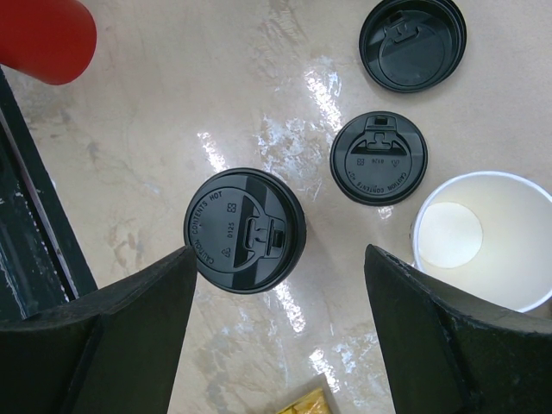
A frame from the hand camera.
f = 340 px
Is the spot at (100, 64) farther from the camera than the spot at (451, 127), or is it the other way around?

the spot at (100, 64)

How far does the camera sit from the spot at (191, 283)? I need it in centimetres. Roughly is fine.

14 centimeters

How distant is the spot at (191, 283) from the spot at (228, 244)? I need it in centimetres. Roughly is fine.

9 centimeters

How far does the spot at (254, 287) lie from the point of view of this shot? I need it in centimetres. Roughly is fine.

23 centimeters

